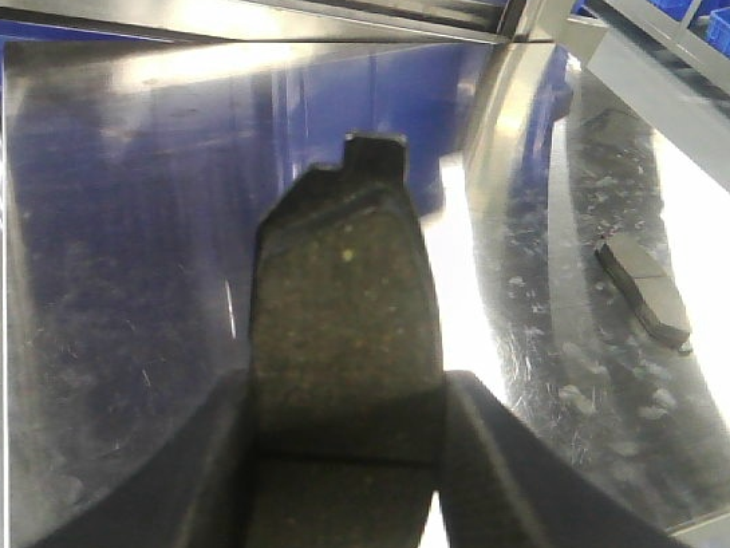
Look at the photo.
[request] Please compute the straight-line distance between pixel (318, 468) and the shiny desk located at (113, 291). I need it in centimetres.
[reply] 33 centimetres.
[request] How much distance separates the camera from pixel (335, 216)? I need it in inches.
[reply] 4 inches.
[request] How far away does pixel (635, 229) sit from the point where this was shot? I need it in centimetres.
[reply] 56 centimetres.
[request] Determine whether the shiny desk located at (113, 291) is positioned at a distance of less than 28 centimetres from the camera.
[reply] Nope.
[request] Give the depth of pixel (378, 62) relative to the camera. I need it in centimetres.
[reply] 69 centimetres.
